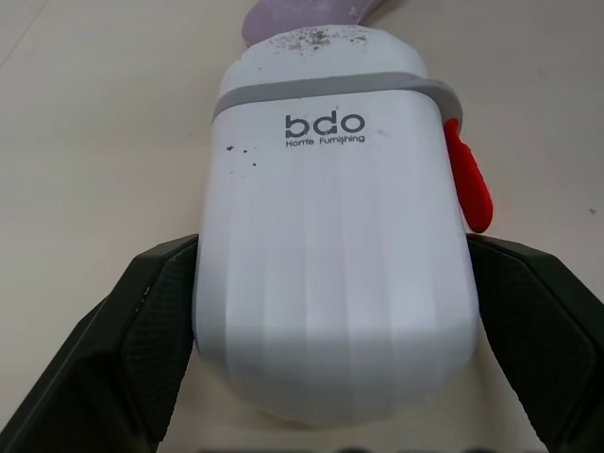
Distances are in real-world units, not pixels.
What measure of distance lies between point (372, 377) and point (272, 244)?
31 mm

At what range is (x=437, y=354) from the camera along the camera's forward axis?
0.065 metres

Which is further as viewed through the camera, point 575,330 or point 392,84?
point 392,84

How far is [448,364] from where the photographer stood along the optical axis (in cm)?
6.7

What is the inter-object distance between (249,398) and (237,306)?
0.020 m

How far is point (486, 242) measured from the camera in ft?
0.289

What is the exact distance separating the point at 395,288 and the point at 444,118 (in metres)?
0.057

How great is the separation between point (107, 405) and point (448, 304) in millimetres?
60

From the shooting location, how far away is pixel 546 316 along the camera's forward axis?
66mm

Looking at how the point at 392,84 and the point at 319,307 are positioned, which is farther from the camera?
the point at 392,84

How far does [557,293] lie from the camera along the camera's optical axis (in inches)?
2.51

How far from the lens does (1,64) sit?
0.180 m

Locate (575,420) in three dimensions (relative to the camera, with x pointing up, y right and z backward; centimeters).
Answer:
(-3.2, 4.5, -6.0)

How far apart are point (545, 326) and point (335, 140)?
5.6cm

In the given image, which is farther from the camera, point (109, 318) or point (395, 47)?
point (395, 47)

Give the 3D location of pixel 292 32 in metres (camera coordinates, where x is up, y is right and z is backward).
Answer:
(0.059, -0.004, -0.113)

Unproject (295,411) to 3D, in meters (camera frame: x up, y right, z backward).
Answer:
(-0.037, -0.002, -0.072)

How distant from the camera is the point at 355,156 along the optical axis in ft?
0.273

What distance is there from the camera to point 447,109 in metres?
0.100

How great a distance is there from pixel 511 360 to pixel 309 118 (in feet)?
0.230

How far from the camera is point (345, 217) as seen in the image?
0.076 metres
